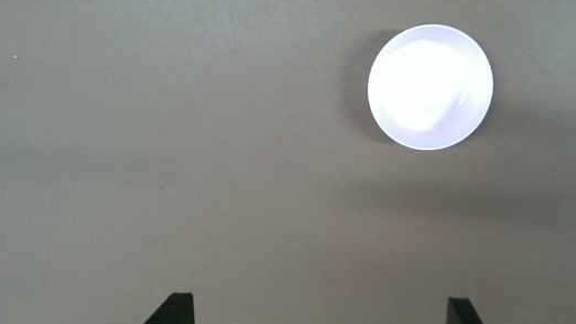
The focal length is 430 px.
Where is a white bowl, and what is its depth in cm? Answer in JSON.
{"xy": [431, 73], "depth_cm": 44.1}
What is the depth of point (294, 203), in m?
0.489
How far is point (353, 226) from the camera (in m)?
0.493
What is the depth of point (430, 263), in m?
0.500
